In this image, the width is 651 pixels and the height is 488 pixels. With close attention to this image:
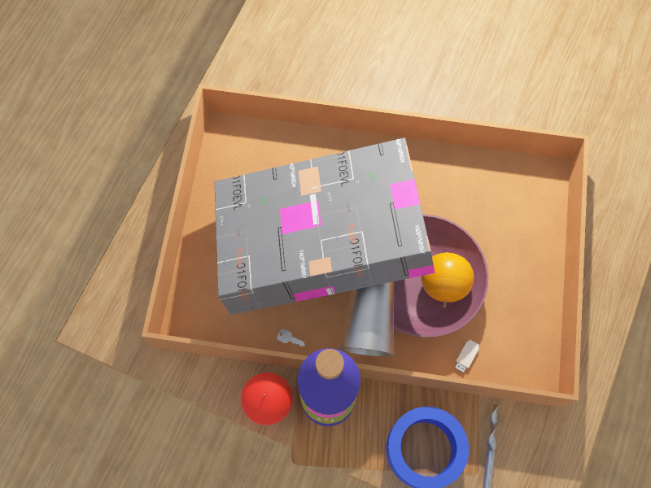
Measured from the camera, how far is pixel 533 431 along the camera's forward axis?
108.6cm

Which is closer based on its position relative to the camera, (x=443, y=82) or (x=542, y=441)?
(x=542, y=441)

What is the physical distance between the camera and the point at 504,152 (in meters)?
1.224

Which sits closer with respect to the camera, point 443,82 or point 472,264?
point 472,264

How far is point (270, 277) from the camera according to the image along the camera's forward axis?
3.304 feet

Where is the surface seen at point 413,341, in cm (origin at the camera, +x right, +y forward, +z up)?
(13.0, 112.5, -14.3)

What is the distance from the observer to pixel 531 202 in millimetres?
1196

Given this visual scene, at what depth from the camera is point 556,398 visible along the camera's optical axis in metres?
1.034

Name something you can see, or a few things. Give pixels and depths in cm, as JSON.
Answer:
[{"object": "cup", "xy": [369, 321], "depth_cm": 102.1}]

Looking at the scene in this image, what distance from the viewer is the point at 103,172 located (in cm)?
202.2

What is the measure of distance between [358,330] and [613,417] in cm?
106.8

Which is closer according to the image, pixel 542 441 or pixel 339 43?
pixel 542 441

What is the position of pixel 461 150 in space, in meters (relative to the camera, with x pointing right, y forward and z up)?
(0.219, 1.225, 0.151)

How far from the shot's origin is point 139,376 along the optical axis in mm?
1110

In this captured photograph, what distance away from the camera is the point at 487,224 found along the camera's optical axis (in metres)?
1.185

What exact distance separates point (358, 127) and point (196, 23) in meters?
1.127

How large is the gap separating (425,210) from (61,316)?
3.607 ft

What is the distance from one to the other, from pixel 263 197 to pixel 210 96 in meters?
0.221
